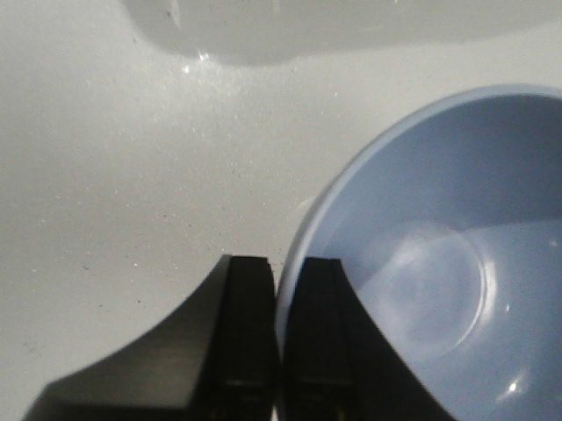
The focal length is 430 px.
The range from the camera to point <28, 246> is 22.6 cm.
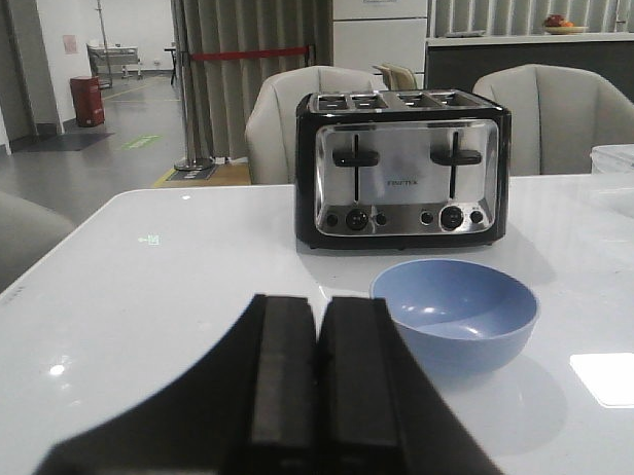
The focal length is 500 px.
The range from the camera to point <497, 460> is 33.5 cm.
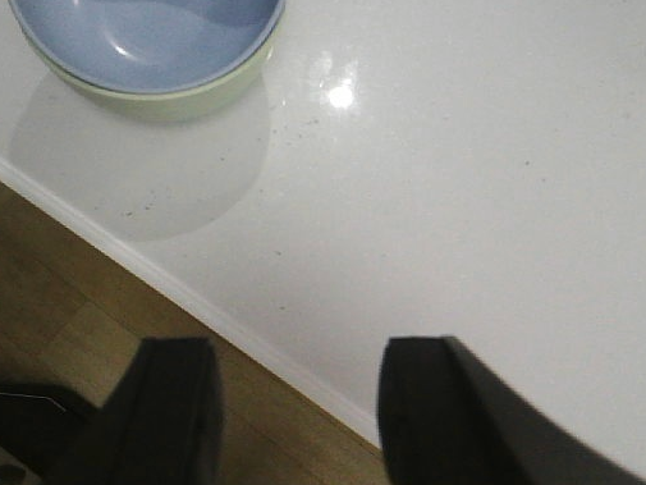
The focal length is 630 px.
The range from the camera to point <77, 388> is 106.0 cm.
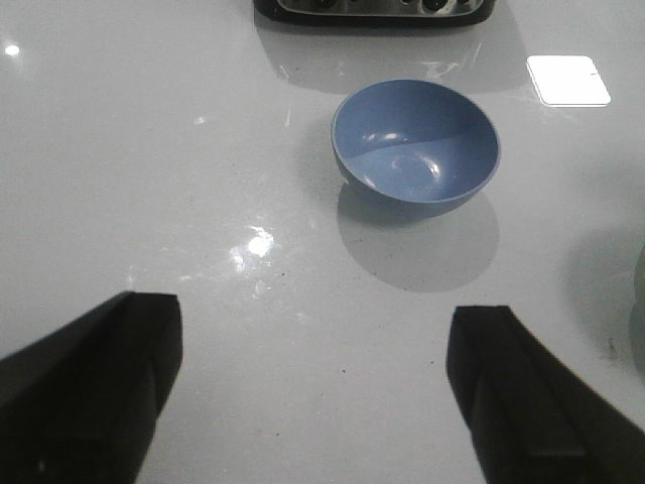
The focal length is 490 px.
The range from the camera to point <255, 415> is 32.5 cm.
